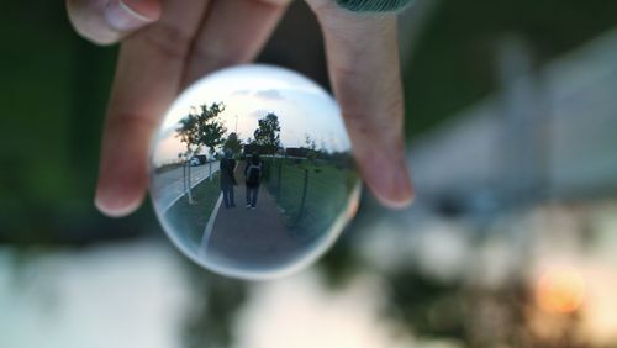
Question: Let me know the depth of the glass sphere. Answer in mm.
Answer: 344 millimetres

Question: Quick one: depth of point (278, 149), in mm?
Answer: 346 millimetres

Question: Point (383, 88) is it farther from camera than point (236, 233)?
Answer: Yes

Question: Report the depth value at point (232, 217). Answer in mm.
Answer: 352 millimetres

Question: Estimate the distance that separates point (383, 88) and the glass sphere at pixel (253, 173). Answer in mm.
Answer: 85 millimetres

Question: how far is point (236, 233) from point (278, 149) in real life
Answer in mm.
Answer: 30 millimetres

